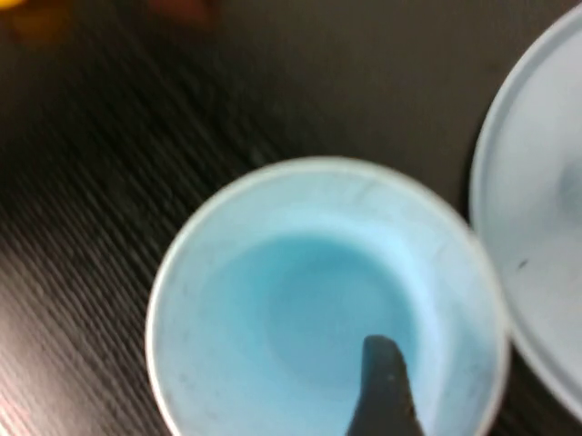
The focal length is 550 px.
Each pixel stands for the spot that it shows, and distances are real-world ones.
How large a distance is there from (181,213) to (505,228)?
145mm

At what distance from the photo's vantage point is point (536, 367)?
0.747 ft

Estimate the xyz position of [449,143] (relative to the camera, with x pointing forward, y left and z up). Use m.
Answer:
(0.252, -0.076, 0.037)

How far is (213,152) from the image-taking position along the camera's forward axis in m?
0.26

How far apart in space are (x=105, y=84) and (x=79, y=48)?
0.078ft

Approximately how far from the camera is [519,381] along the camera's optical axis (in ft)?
0.76

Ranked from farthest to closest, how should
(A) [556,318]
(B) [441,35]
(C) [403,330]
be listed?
(B) [441,35], (A) [556,318], (C) [403,330]

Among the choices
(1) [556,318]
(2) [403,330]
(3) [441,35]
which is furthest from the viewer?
(3) [441,35]

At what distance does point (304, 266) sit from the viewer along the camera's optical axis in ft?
0.71

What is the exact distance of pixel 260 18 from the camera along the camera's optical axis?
26.7cm

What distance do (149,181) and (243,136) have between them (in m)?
0.05

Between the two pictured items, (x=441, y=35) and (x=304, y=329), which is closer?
(x=304, y=329)

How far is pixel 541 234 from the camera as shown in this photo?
0.798ft

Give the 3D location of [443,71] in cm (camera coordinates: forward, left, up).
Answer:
(25.8, -7.4, 7.2)

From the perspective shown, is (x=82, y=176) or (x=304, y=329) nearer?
(x=304, y=329)

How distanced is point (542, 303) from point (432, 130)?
9.0 centimetres

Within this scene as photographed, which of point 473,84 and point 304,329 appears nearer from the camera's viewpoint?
point 304,329

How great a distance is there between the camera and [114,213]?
0.839 ft

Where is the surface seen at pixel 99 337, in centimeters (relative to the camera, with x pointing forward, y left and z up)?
(24.7, 8.2, -5.1)

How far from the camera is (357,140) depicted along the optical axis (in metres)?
0.25

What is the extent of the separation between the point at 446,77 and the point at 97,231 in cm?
17.7

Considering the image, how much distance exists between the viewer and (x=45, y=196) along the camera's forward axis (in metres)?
0.26

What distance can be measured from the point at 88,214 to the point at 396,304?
5.72 inches
